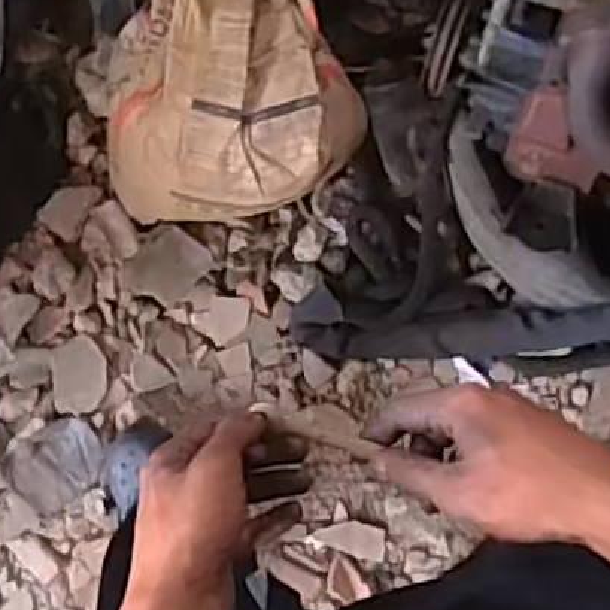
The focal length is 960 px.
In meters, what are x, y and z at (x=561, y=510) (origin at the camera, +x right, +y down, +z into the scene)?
(0.111, 0.090, 0.424)

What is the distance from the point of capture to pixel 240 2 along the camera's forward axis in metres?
1.185

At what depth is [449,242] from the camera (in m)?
1.382

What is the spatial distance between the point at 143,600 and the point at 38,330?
3.460 feet

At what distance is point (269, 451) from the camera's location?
51.8 centimetres

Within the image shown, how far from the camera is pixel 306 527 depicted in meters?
1.413

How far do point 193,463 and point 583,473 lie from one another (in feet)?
0.605

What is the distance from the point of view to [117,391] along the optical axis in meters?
1.412

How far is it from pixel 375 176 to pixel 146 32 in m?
0.391

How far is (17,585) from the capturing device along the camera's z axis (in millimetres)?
1401

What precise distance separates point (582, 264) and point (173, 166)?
520 mm

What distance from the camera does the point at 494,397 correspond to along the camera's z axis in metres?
0.460

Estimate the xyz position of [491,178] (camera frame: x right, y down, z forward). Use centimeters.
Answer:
(24.9, -17.1, 130.0)

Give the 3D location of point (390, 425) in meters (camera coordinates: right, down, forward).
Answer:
(0.044, 0.063, 0.502)

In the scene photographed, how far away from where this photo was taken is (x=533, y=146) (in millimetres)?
1232

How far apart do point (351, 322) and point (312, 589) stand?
15.31 inches

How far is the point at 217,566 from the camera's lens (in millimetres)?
456
